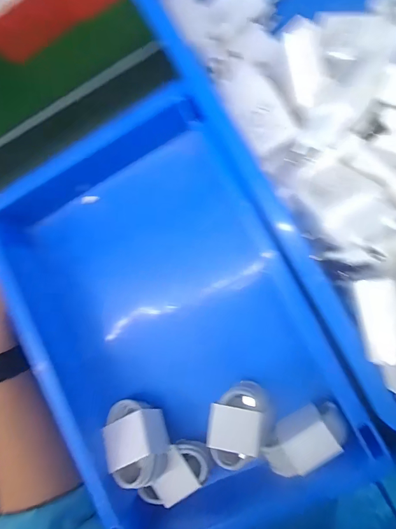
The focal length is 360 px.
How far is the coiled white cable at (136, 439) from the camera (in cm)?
29.6
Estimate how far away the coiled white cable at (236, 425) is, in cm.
29.0
